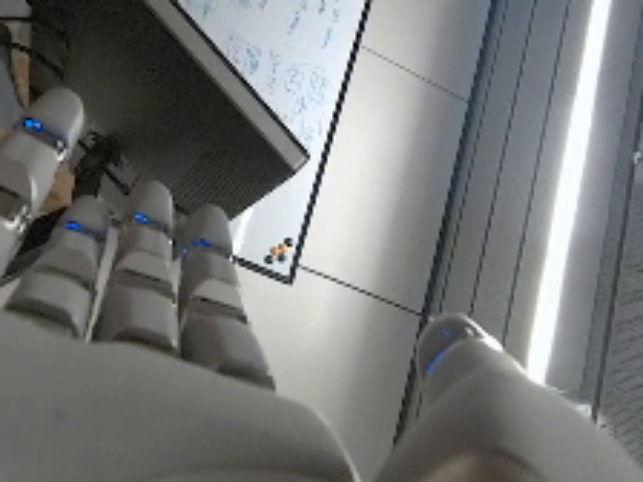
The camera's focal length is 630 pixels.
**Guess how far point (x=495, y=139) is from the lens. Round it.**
~244cm

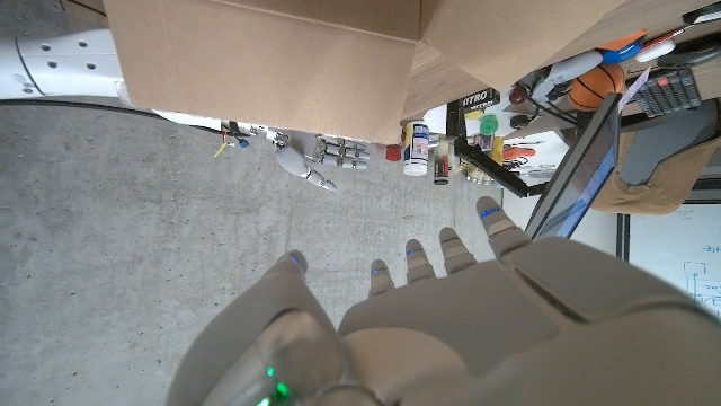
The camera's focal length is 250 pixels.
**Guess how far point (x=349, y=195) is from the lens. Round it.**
~116cm

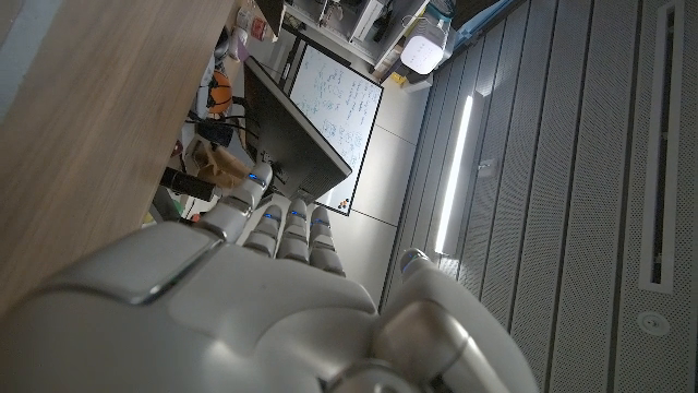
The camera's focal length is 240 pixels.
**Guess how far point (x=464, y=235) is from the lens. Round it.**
~174cm

